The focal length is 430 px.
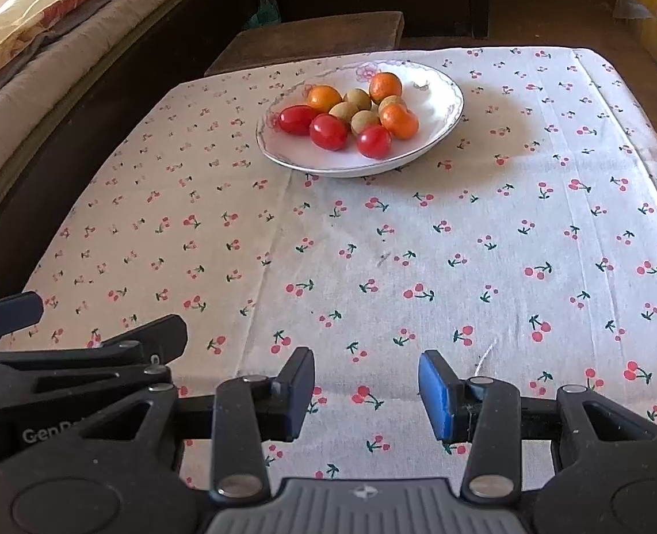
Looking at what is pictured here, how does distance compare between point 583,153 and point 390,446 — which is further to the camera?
point 583,153

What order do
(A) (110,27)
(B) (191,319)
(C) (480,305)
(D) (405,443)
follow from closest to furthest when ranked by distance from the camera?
(D) (405,443), (C) (480,305), (B) (191,319), (A) (110,27)

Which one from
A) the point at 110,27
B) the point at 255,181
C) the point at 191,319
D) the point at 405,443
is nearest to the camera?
the point at 405,443

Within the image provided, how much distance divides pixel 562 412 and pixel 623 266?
0.726 ft

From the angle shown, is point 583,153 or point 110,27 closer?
point 583,153

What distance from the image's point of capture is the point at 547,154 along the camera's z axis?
0.312m

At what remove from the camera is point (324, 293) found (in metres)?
0.287

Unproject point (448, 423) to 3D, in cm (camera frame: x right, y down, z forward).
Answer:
(2.8, 3.7, 9.5)

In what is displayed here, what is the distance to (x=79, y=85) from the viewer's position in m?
0.469

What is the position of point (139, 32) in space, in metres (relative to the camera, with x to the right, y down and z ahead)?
(-0.312, -0.371, 0.566)

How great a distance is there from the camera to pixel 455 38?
96.1 centimetres

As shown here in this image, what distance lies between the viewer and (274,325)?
279 millimetres

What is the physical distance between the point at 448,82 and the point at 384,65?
0.083 metres

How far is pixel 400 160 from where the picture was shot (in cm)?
29.8

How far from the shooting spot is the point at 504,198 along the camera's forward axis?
298 mm

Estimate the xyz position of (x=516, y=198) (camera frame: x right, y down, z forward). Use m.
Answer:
(0.140, -0.051, 0.296)

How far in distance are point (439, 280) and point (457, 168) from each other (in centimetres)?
10.9

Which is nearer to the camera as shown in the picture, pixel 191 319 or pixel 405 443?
pixel 405 443

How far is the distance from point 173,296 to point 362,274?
145 millimetres

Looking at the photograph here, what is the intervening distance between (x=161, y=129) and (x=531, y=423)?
511 millimetres

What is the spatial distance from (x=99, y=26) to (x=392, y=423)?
1.955 ft

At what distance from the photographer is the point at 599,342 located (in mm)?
214

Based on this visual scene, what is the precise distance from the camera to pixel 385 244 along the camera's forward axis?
0.300 metres
